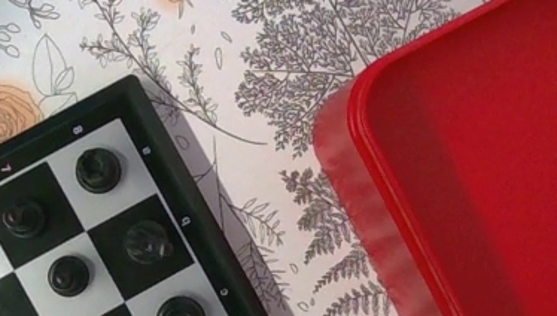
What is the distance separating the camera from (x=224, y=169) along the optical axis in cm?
27.1

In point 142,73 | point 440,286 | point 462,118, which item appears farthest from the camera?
point 462,118

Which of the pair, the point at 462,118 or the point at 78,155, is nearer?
the point at 78,155

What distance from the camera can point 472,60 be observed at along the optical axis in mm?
294

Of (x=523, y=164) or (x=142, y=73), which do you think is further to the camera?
(x=523, y=164)

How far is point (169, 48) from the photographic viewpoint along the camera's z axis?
272mm

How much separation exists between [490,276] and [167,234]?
141 mm

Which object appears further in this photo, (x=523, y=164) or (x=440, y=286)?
(x=523, y=164)

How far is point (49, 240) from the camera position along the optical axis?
238mm

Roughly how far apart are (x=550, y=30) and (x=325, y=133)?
0.384 feet

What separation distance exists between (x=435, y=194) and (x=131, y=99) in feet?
0.44

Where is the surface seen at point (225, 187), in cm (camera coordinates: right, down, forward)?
(-2.3, 1.3, 27.0)

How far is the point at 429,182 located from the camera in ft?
0.93

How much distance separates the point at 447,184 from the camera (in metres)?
0.28

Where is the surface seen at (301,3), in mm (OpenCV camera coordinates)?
(9, -65, 286)

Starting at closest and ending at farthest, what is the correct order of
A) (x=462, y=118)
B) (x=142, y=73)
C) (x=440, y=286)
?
(x=440, y=286) → (x=142, y=73) → (x=462, y=118)

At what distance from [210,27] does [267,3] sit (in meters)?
0.03

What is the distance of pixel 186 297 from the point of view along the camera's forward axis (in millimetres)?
244

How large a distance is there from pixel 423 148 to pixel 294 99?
2.32 inches

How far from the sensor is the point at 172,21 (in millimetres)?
274

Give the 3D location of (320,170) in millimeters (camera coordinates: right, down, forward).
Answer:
(17, 6, 279)

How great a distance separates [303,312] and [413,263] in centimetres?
6.2

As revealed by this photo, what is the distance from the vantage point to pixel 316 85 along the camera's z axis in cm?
28.3
